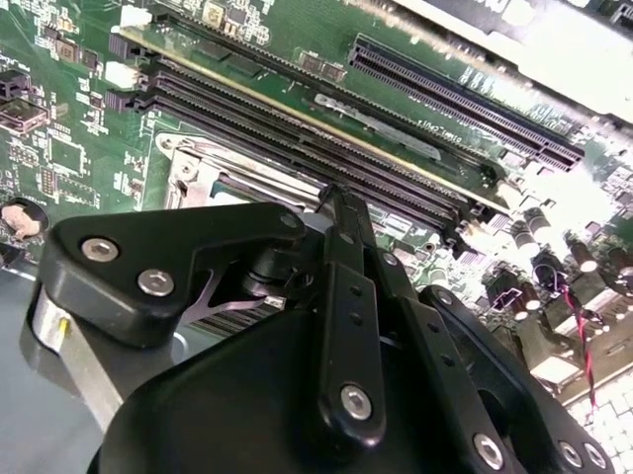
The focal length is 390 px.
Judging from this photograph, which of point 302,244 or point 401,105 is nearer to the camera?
point 302,244

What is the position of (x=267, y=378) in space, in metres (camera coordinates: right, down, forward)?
(-0.009, 0.026, 0.070)

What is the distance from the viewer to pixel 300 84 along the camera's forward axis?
0.139m

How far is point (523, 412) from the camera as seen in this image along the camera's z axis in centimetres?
9.1

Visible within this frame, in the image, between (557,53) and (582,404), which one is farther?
(582,404)

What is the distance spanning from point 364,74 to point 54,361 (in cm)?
12.7

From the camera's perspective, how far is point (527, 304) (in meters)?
0.179

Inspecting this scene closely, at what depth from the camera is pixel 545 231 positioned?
160 mm

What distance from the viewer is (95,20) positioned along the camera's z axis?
0.146m

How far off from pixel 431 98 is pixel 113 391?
4.89 inches

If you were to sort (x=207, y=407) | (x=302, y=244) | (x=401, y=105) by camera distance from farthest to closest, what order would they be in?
(x=401, y=105) → (x=302, y=244) → (x=207, y=407)

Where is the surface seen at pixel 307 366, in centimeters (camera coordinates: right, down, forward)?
(-0.2, 2.6, 7.6)

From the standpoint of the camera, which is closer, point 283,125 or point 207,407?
point 207,407

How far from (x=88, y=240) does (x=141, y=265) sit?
0.011m

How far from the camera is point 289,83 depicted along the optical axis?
0.444 ft

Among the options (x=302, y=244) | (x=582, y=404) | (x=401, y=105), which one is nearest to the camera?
(x=302, y=244)

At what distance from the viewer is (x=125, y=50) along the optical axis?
131 mm

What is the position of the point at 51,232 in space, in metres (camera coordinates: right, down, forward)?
(-0.049, 0.000, 0.072)

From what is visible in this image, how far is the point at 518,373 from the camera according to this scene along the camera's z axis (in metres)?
0.099

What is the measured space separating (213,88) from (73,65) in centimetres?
5.9

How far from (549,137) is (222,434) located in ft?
0.457

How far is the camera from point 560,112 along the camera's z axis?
0.139 m
